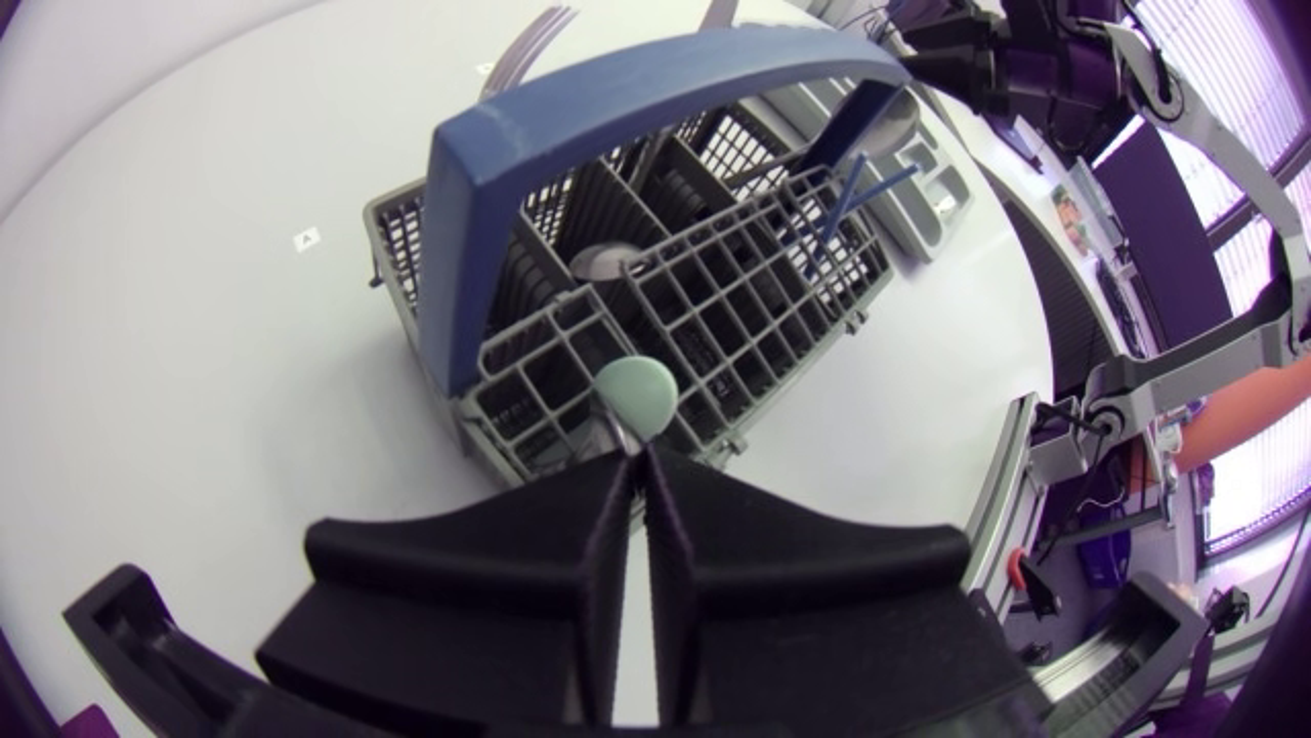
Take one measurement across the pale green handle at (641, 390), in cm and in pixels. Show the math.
Actual size ~ 1.7 cm
Opposite edges: (617, 415), (665, 367)
Size in the image = sqrt((665 - 617)**2 + (415 - 367)**2) = 68 px
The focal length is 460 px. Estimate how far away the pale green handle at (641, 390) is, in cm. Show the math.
Distance = focal length * actual size / size in the image = 460 * 1.7 / 68 = 11.5 cm
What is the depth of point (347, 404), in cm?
22.3
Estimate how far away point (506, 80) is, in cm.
14.9
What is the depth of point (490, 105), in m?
0.065
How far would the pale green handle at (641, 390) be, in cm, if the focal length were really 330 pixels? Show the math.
Distance = focal length * actual size / size in the image = 330 * 1.7 / 68 = 8.2 cm
